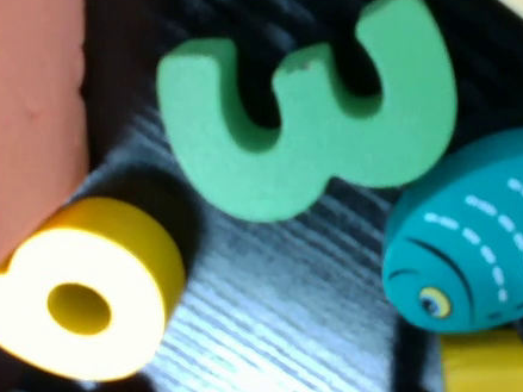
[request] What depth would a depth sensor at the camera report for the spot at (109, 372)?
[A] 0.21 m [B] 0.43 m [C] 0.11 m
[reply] [C]
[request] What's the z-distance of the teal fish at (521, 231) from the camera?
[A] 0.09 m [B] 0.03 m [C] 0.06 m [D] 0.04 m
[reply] [A]
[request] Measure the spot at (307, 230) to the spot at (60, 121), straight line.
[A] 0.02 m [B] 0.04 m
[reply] [B]
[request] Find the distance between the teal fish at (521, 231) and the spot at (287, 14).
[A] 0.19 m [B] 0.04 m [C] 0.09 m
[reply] [B]
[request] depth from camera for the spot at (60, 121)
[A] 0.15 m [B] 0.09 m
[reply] [B]
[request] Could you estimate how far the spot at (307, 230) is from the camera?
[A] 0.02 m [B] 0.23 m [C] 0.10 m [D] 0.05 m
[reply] [C]
